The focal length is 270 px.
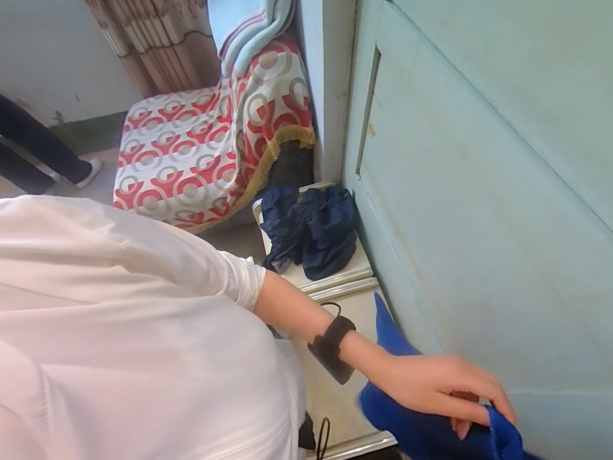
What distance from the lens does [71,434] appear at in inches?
4.41

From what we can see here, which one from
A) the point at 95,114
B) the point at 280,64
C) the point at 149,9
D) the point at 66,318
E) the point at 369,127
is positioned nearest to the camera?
the point at 66,318

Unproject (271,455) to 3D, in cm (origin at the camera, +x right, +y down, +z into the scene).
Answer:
(-2.5, 16.2, 19.3)

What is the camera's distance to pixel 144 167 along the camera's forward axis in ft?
4.250

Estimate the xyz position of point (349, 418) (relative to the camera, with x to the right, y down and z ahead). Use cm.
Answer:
(12.2, 53.6, 76.6)

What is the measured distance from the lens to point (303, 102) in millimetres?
972

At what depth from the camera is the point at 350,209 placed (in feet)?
3.587

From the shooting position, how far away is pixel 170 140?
137.3 cm

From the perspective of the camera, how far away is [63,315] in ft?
0.430

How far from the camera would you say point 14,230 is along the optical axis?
0.130 metres

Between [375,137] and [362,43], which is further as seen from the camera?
[375,137]

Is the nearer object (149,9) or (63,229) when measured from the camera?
(63,229)

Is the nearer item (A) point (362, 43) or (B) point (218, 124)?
(A) point (362, 43)

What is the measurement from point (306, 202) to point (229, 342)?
0.895m

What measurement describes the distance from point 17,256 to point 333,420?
862mm

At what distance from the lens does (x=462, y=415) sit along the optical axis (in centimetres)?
27.1

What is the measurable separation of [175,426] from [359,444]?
0.783 m

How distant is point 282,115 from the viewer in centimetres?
100.5

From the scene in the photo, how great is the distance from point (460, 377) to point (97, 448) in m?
0.296

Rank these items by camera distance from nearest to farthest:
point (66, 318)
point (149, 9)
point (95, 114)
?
point (66, 318)
point (149, 9)
point (95, 114)

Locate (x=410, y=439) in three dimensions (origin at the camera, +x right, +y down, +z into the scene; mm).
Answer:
(177, 356, 459)

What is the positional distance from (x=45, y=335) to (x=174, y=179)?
129.1cm

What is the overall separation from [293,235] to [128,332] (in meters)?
0.853
